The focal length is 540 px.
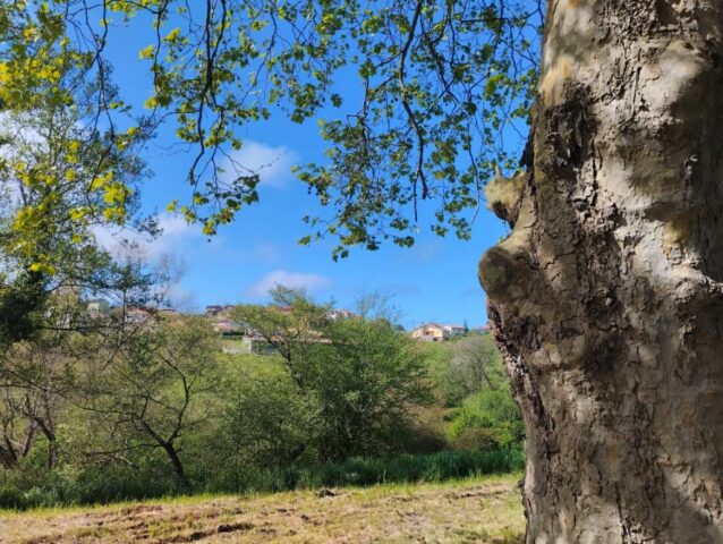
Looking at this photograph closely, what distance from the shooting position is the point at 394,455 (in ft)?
53.6

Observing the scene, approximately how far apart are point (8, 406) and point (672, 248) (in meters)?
16.7

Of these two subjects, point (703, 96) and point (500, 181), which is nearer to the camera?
point (703, 96)

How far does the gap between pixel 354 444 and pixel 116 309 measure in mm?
7943

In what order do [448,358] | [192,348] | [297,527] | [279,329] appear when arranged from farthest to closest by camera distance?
[448,358] → [279,329] → [192,348] → [297,527]

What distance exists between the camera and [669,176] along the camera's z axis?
140 cm

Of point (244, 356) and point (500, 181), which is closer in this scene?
point (500, 181)

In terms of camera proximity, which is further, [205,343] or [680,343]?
[205,343]

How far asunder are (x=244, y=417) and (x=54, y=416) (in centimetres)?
519

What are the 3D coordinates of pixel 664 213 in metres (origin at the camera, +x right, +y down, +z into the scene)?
(0.78, -0.15, 1.39)

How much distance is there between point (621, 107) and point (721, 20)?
1.38 ft

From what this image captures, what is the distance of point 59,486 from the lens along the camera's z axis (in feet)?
36.1

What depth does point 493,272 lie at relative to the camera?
158 centimetres

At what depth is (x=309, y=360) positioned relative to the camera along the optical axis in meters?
16.7

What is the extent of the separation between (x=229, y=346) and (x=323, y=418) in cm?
379

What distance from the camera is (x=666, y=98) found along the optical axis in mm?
1416

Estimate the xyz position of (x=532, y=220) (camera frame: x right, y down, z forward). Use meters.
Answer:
(0.51, -0.16, 1.64)

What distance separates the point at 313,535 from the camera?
5.54 metres

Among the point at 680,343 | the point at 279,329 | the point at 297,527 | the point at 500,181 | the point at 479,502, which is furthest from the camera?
the point at 279,329

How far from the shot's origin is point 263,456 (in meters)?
15.0

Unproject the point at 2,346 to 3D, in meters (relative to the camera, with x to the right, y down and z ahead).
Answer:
(-7.46, 1.54, 11.29)

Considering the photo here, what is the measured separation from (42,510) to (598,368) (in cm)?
975

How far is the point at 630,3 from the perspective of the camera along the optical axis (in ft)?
4.95
